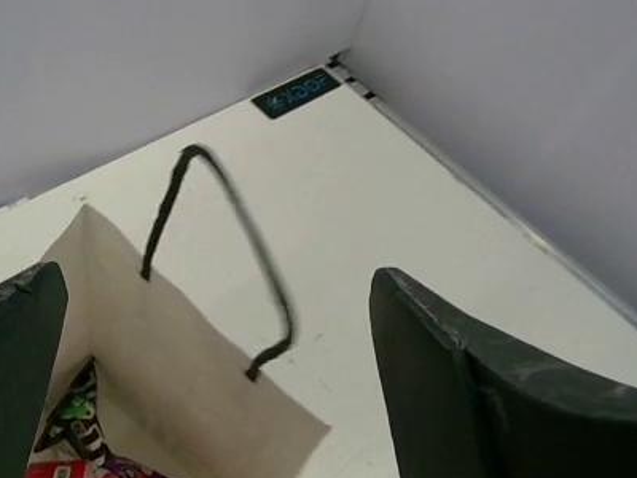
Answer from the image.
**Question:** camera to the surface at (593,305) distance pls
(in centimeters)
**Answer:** About 59.6 cm.

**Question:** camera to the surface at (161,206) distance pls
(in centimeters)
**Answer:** About 51.8 cm.

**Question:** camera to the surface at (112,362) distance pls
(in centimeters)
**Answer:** About 37.7 cm.

